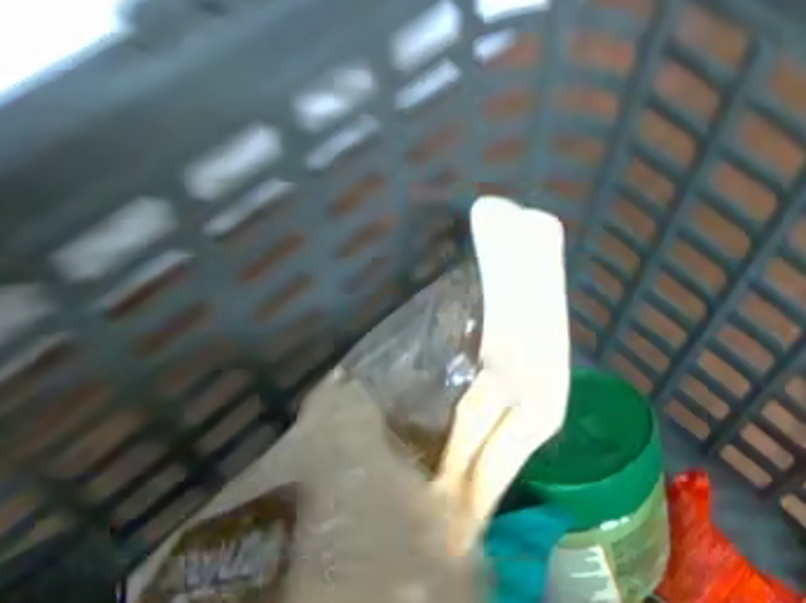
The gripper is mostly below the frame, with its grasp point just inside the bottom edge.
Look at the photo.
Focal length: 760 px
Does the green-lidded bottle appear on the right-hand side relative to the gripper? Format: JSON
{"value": true}
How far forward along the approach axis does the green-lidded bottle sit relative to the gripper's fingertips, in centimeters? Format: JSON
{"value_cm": 15.2}
